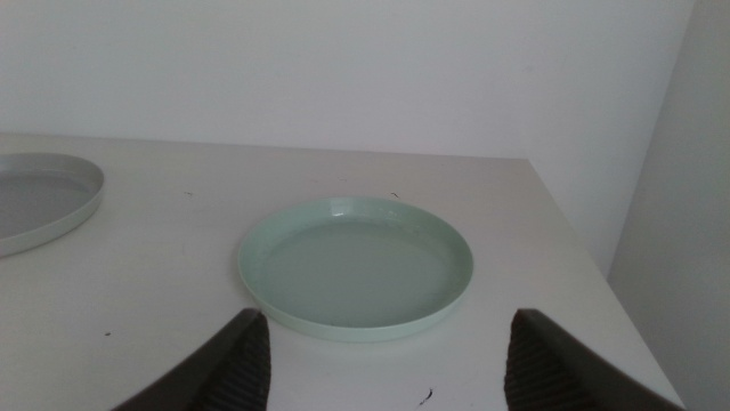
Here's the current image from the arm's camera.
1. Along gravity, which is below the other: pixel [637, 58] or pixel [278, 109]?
pixel [278, 109]
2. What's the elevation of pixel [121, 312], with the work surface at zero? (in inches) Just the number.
0.0
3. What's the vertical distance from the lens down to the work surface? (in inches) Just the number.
9.7
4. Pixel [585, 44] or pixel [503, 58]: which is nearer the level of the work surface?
pixel [503, 58]
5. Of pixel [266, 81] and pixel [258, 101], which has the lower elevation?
pixel [258, 101]
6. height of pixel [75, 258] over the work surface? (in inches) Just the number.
0.0
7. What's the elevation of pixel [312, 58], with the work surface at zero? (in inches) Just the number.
4.4
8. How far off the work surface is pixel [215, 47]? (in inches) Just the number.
4.7
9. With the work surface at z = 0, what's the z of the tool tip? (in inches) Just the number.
6.4
